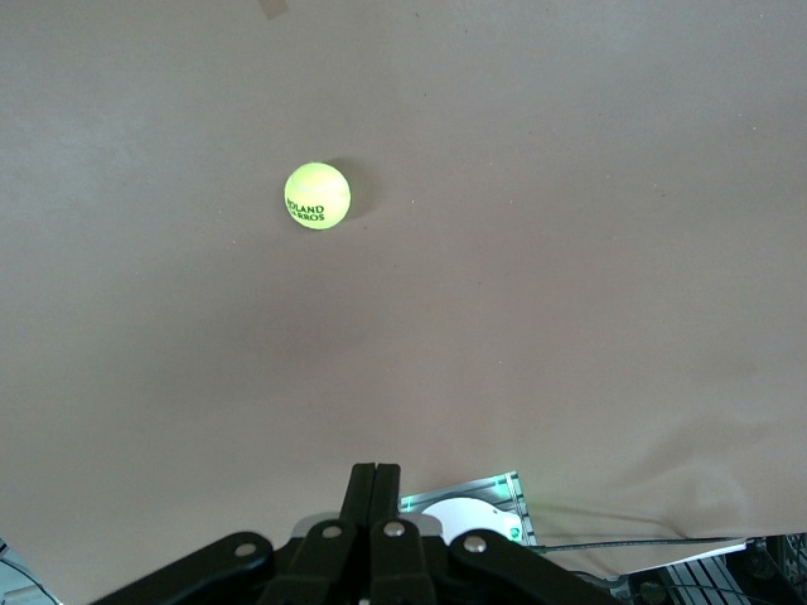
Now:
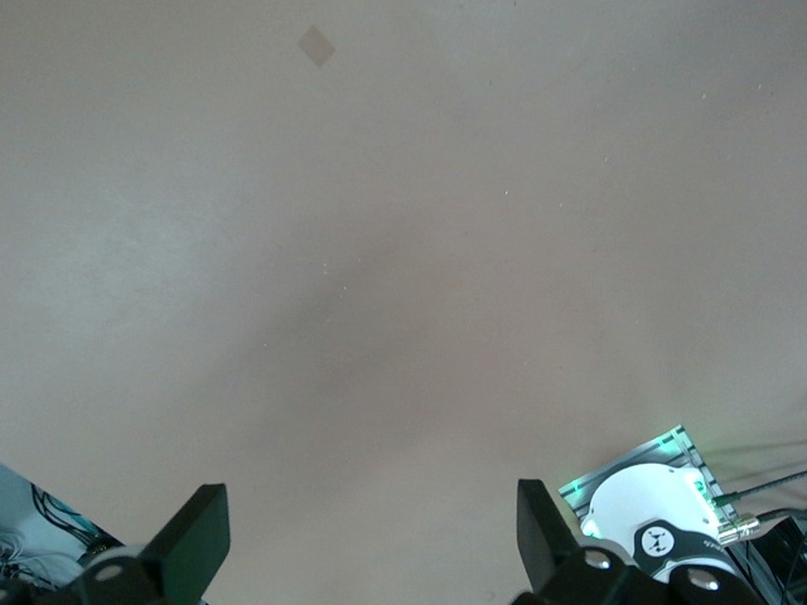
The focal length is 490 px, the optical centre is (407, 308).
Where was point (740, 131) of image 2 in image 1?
[631, 218]
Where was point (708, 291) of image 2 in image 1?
[569, 354]
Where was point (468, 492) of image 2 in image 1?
[302, 480]
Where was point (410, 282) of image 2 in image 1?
[300, 257]
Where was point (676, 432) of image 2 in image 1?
[510, 477]
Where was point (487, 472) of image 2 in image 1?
[326, 465]
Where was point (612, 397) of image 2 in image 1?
[461, 427]
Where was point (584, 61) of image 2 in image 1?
[514, 106]
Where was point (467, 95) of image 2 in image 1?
[401, 98]
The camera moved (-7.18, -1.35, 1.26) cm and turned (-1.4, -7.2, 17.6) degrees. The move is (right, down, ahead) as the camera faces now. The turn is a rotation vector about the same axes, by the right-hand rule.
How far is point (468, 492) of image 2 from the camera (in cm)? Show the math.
In image 1: (302, 480)
Lens distortion: small
Without the rotation = (302, 480) rotated by (1.4, 7.2, -17.6) degrees = (418, 479)
Parallax in x = 418 - 468 = -50 px
Pixels from centre = 418 - 407 = 11 px
Depth = (focal length * move right - pixels from centre * move ahead) / parallax = (490 * (-7.18) - 11 * 1.26) / (-50) = (-3518.2 - 13.86) / (-50) = -3532.06 / (-50) = 70.6 cm
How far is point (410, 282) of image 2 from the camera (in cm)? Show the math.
In image 1: (300, 257)
Lens distortion: small
Without the rotation = (300, 257) rotated by (1.4, 7.2, -17.6) degrees = (350, 271)
Parallax in x = 350 - 410 = -60 px
Pixels from centre = 350 - 407 = -57 px
Depth = (focal length * move right - pixels from centre * move ahead) / parallax = (490 * (-7.18) - (-57) * 1.26) / (-60) = (-3518.2 - (-71.82)) / (-60) = -3446.38 / (-60) = 57.4 cm
